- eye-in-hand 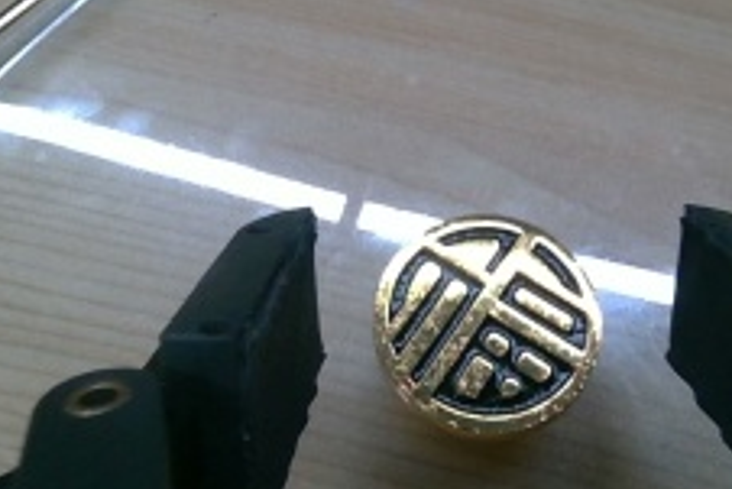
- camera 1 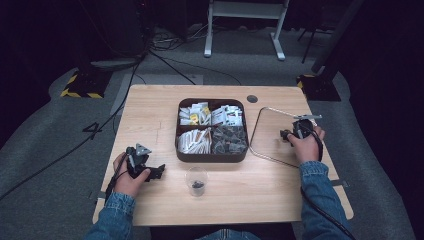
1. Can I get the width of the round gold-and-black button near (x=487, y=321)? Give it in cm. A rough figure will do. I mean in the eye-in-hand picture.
3
